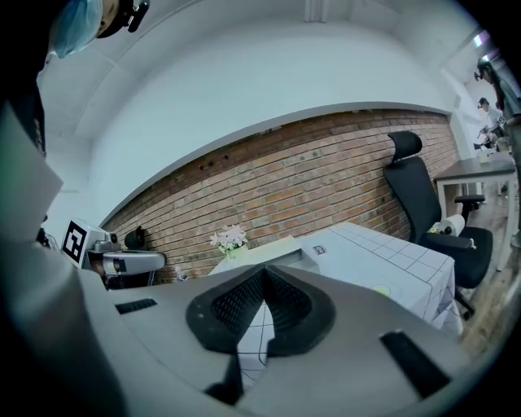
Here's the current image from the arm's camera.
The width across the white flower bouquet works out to 14.9 centimeters.
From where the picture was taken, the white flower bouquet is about 58.0 centimeters away.
